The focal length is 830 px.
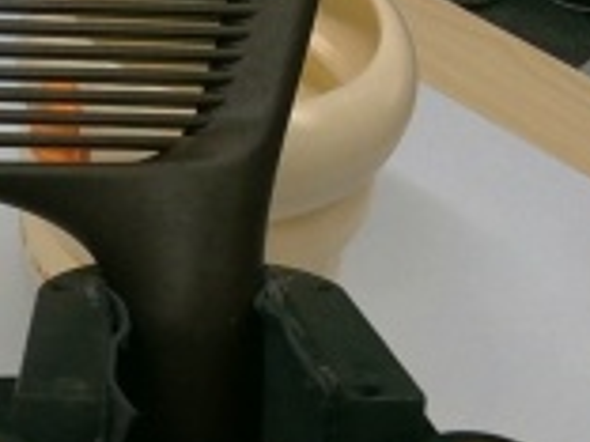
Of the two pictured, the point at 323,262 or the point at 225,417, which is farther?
the point at 323,262

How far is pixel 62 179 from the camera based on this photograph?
0.090 meters

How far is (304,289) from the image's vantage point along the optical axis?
99mm

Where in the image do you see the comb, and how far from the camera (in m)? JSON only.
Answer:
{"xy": [149, 43], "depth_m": 0.095}

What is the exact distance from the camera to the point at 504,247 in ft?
1.035

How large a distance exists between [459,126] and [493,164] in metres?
0.023

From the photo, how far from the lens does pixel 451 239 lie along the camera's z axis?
0.313 m

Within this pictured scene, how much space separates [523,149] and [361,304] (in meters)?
0.112

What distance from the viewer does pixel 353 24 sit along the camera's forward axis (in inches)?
9.28

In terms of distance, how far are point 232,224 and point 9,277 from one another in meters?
0.183

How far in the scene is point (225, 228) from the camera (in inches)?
3.73

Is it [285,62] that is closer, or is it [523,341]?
[285,62]

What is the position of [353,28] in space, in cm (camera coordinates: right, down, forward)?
(1.5, -5.2, 23.7)

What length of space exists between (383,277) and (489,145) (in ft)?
0.294

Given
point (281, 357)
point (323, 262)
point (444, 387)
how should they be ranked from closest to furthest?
1. point (281, 357)
2. point (323, 262)
3. point (444, 387)

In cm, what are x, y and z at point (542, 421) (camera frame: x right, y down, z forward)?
(7.4, 6.2, 26.9)

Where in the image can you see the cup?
(353, 81)

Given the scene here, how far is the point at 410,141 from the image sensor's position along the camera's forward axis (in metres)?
0.344

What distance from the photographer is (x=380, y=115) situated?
201 mm
